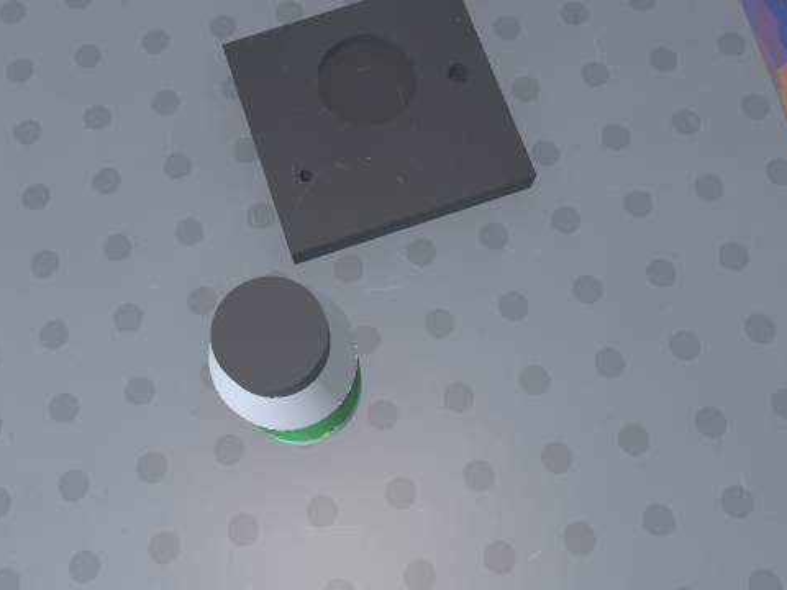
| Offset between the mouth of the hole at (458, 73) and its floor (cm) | 1.0 centimetres |
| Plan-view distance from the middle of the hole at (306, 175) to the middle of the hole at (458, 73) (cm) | 7.1 centimetres |
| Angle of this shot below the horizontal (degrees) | 75° |
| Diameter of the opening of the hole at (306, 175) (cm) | 0.5 centimetres |
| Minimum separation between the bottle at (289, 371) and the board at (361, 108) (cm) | 2.4 centimetres |
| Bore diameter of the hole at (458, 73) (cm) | 0.8 centimetres |
